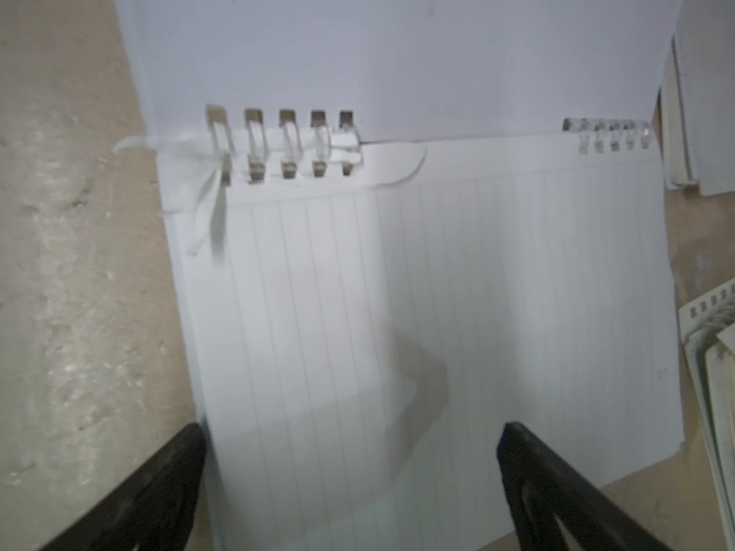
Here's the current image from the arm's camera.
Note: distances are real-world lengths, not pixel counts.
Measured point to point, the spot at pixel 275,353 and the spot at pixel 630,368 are 17.4 centimeters apart.
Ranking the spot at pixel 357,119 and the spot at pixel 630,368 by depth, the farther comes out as the spot at pixel 630,368.
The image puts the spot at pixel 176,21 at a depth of 9.4 centimeters.
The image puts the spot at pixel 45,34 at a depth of 8.5 centimeters.
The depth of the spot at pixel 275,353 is 10.4 centimeters.
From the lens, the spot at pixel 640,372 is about 16.5 centimeters away.
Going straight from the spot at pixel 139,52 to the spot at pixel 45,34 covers 2.4 centimeters.
